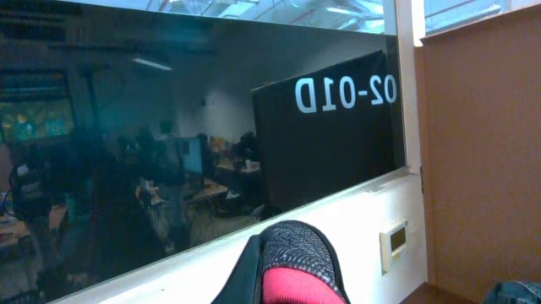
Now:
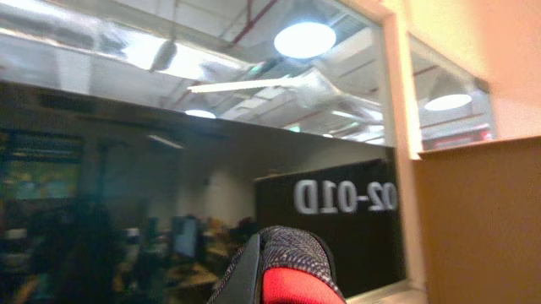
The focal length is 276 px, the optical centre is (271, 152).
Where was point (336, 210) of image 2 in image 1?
[335, 107]
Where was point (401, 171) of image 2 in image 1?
[401, 61]
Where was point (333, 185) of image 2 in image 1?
[332, 82]
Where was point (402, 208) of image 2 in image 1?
[402, 100]
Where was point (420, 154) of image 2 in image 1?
[423, 40]
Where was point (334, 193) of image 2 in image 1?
[333, 90]
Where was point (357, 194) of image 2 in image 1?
[357, 89]
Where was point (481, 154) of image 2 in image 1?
[489, 31]
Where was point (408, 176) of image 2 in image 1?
[410, 66]
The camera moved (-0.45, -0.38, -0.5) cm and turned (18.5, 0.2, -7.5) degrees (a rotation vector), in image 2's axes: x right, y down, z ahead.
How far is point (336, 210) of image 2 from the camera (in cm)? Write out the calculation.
In image 1: (335, 107)
Lens distortion: small
With the camera's turn undone = (335, 107) rotated by (-18.5, -0.2, 7.5) degrees = (334, 205)
Shift in y = 205 - 210 = -5 px, too small to triangulate
Depth by eye ~ 71.0 cm
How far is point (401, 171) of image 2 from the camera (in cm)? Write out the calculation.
In image 1: (401, 61)
Lens distortion: small
With the camera's turn undone = (401, 61) rotated by (-18.5, -0.2, 7.5) degrees = (399, 170)
Shift in x = 399 - 401 = -2 px, too small to triangulate
Depth by eye ~ 90.4 cm
